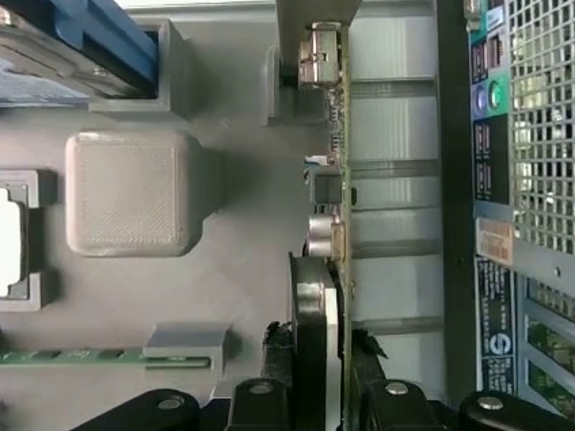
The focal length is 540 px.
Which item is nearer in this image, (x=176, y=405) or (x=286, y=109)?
(x=176, y=405)

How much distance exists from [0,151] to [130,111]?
8.1 cm

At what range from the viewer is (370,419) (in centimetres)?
10.5

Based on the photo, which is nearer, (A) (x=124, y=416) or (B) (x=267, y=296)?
(A) (x=124, y=416)

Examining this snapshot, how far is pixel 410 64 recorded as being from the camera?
10.27 inches

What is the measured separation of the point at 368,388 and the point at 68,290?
0.637 ft

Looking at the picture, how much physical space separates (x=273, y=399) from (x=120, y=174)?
5.8 cm

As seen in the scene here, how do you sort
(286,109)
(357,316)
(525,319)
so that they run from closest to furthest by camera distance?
(286,109) → (525,319) → (357,316)

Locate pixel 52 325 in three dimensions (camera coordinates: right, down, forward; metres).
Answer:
(-0.114, 0.054, 0.263)

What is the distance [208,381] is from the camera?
0.249 metres

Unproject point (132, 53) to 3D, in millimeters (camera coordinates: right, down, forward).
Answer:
(-55, -57, 186)

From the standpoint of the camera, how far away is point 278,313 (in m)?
0.267

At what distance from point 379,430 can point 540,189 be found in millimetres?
131

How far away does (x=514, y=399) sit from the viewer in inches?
4.08

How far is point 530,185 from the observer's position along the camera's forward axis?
196 mm

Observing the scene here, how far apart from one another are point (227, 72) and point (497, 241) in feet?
0.481

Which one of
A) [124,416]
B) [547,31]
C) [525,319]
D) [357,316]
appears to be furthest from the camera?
[357,316]

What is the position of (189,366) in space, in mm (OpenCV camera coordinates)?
(-44, 68, 244)

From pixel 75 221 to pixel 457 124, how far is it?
185 millimetres

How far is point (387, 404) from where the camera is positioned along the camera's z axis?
102mm

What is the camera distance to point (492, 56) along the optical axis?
0.722 feet

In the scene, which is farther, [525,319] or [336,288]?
[525,319]

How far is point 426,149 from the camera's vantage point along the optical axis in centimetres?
26.5
